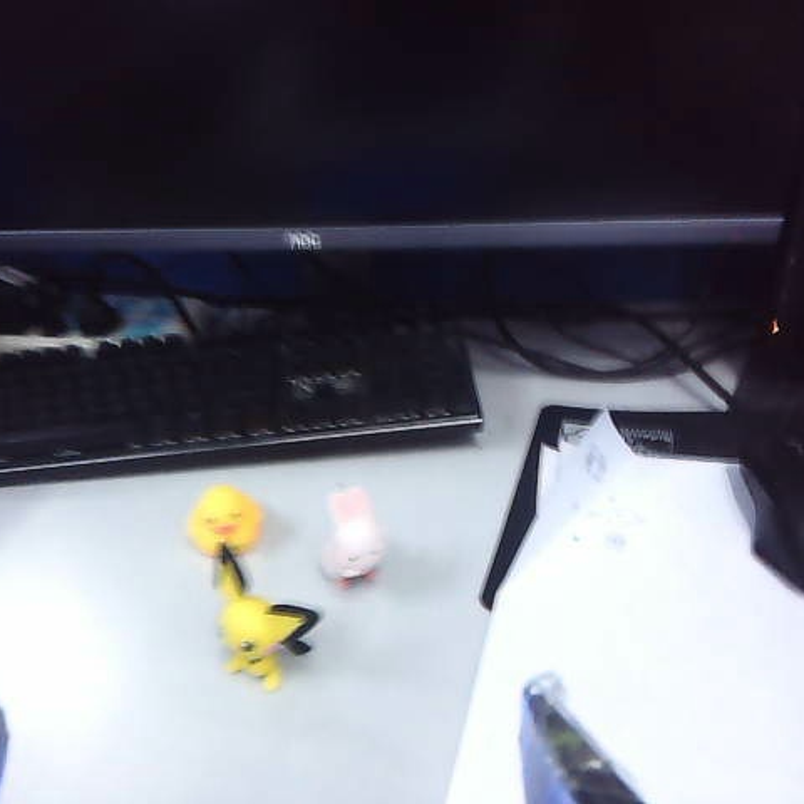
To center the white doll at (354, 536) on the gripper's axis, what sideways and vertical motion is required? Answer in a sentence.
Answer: To center the white doll at (354, 536) on the tool axis, the gripper moves 1.6 cm right and 18.9 cm down.
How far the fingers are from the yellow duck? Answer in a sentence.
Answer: The gap between the jaw tips and the yellow duck is about 36.4 cm.
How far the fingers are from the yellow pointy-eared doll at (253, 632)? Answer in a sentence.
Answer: The gap between the jaw tips and the yellow pointy-eared doll at (253, 632) is about 28.3 cm.
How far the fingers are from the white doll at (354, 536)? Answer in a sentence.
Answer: The gap between the jaw tips and the white doll at (354, 536) is about 30.8 cm.
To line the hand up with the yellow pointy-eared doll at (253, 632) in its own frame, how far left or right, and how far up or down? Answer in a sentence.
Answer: To line the gripper up with the yellow pointy-eared doll at (253, 632) in its own frame, it should move 3.2 cm left and 20.6 cm down.
